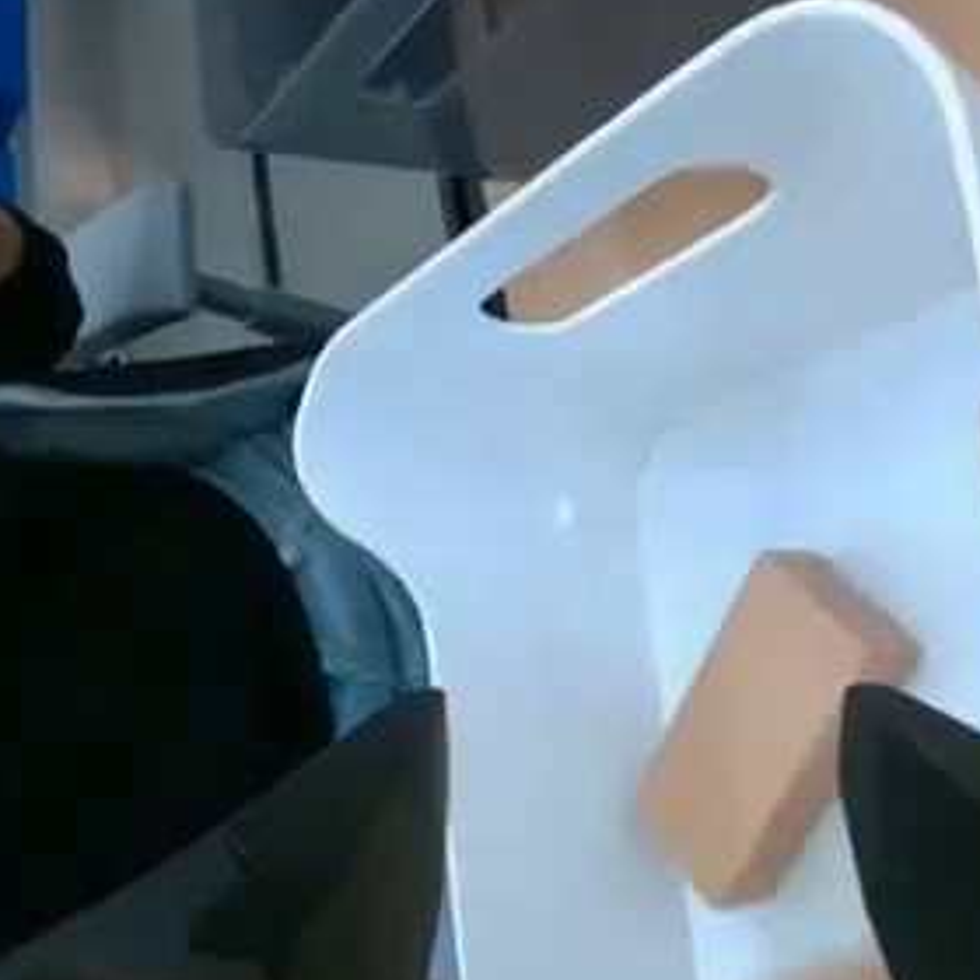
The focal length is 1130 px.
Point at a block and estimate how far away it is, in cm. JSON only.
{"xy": [740, 782], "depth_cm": 20.5}
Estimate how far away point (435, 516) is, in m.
0.221
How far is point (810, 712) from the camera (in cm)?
19.4
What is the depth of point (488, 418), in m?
0.223
